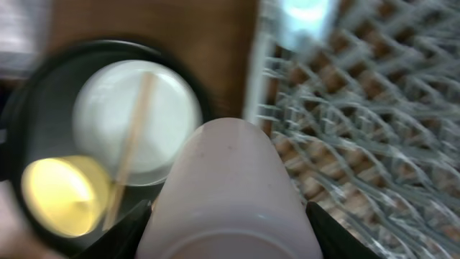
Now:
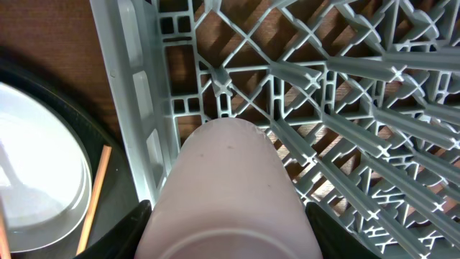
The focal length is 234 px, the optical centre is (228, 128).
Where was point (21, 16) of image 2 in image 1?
[194, 47]
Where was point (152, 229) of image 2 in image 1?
on the gripper
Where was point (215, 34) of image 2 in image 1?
[296, 76]
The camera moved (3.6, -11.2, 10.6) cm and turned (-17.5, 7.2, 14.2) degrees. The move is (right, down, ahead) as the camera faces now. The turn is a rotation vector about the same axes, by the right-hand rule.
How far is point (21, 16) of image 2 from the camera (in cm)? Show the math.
Match in image 1: (194, 47)
Lens distortion: small
Corrected for the turn = (194, 47) rotated by (17.5, -7.2, -14.2) degrees = (121, -32)
Parallax in x = 121 − 21 = 100 px
Pixels from centre = 121 − 228 = -107 px
Depth = (focal length × move right − pixels from centre × move ahead) / parallax = (234 × 3.6 − (-107) × 10.6) / 100 = (842.4 − (-1134.2)) / 100 = 1976.6 / 100 = 19.8 cm
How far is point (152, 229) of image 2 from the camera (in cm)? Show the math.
Match in image 1: it moves with the camera, so can't triangulate
Depth by eye ≈ 6.8 cm
